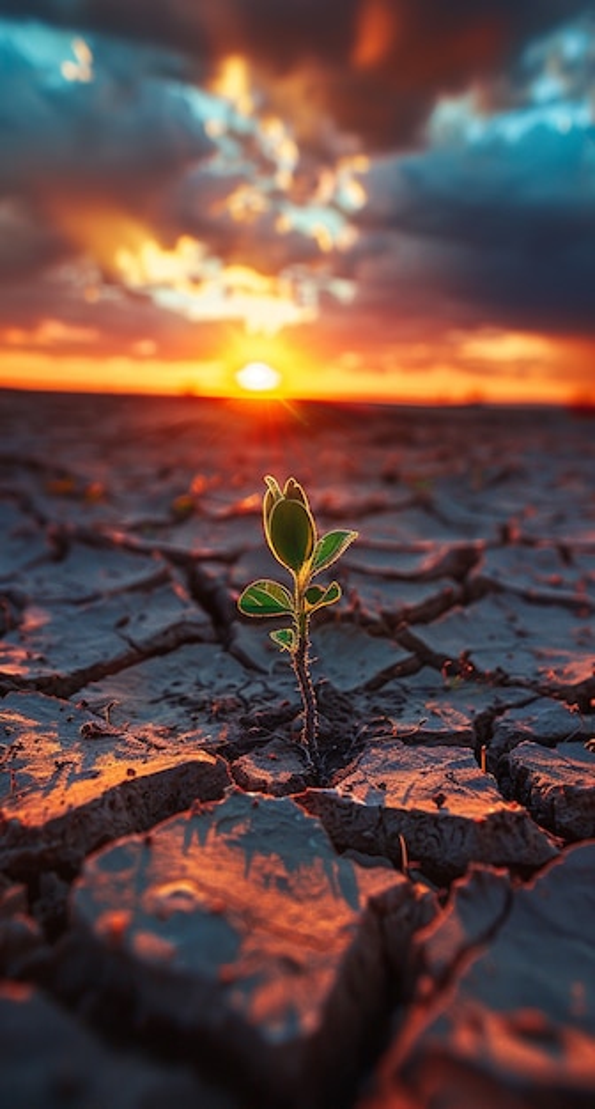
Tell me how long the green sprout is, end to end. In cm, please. 9.5 centimetres
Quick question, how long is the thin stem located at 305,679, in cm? 6.9 centimetres
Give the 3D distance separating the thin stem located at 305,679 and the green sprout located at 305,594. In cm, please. 3.0 centimetres
